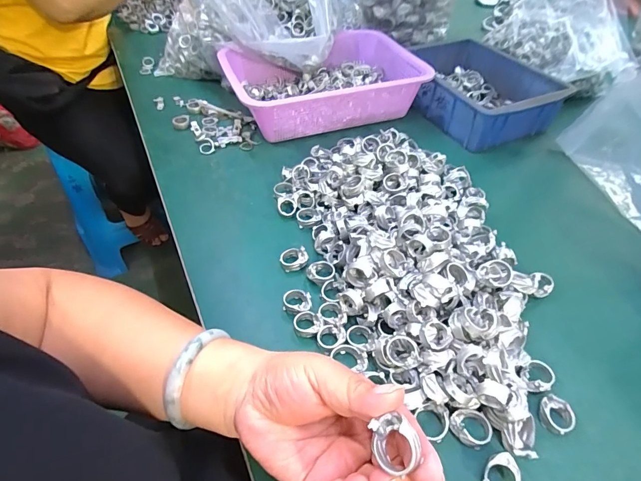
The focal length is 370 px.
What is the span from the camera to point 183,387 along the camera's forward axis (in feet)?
0.787

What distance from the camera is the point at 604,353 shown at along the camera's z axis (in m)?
0.337

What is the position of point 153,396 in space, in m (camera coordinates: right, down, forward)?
(-0.113, 0.106, 0.251)

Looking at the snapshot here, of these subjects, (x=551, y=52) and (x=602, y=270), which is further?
(x=551, y=52)

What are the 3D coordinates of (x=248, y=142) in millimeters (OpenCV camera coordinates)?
(-109, -149, 562)

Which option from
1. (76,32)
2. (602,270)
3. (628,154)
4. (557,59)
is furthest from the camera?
(76,32)

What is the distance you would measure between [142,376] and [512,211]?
44.4 cm

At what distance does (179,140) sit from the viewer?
22.35 inches

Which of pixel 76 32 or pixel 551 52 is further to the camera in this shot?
pixel 76 32

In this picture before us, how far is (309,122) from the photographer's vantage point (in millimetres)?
572

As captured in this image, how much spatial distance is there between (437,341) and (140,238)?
1108 mm

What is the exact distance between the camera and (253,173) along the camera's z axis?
0.508 meters

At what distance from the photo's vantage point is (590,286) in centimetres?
39.3

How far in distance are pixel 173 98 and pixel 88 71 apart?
1.343 ft

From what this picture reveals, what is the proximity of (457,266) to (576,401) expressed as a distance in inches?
5.66

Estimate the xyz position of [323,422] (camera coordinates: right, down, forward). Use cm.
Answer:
(0.2, 11.0, 22.4)

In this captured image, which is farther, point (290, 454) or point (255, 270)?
point (255, 270)

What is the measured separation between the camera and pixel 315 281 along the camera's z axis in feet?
1.244

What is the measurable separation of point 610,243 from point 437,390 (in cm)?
31.3

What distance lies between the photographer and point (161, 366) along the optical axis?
0.257 m

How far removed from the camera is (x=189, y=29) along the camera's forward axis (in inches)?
25.18

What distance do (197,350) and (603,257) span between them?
44.2cm

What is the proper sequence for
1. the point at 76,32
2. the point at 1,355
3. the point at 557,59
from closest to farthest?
the point at 1,355
the point at 557,59
the point at 76,32
